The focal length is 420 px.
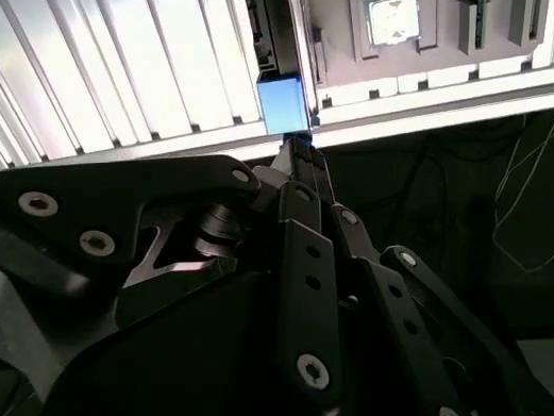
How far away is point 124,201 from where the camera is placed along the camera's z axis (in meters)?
0.084

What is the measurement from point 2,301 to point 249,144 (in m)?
0.324

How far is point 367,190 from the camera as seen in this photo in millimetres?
1358

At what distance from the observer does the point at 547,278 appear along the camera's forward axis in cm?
153.4

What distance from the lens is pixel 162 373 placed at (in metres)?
0.062

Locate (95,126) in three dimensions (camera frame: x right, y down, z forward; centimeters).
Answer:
(-16.8, -7.6, 38.3)

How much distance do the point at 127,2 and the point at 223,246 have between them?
0.942 feet

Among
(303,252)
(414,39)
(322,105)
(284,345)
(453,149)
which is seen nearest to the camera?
(284,345)

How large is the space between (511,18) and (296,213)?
28.5 cm

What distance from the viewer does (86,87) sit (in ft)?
1.185

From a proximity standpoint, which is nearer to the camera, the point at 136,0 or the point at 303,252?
the point at 303,252

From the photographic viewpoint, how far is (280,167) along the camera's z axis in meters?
0.155

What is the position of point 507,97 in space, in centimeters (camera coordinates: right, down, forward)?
(19.2, -9.2, 34.8)

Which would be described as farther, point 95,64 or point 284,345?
point 95,64

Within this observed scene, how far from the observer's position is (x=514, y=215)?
1393 millimetres

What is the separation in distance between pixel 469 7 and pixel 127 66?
0.267m

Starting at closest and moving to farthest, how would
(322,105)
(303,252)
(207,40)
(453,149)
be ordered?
1. (303,252)
2. (207,40)
3. (322,105)
4. (453,149)

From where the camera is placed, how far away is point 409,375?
2.91 inches

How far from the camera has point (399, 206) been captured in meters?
1.384

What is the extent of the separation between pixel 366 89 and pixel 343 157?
96.0 cm

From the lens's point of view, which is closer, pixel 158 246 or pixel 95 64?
pixel 158 246

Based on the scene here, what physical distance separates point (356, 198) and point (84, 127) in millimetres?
1084

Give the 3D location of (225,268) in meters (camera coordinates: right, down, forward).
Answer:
(-0.013, 0.016, 0.109)
